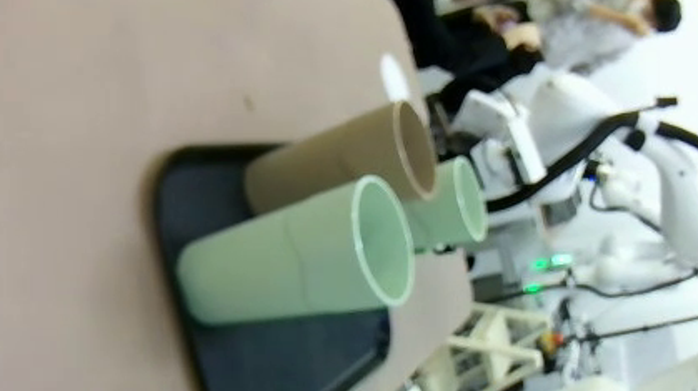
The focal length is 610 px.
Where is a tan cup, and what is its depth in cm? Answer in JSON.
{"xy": [385, 142], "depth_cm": 46.9}
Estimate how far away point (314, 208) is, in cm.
39.2
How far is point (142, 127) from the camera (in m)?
0.436
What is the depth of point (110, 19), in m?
0.415
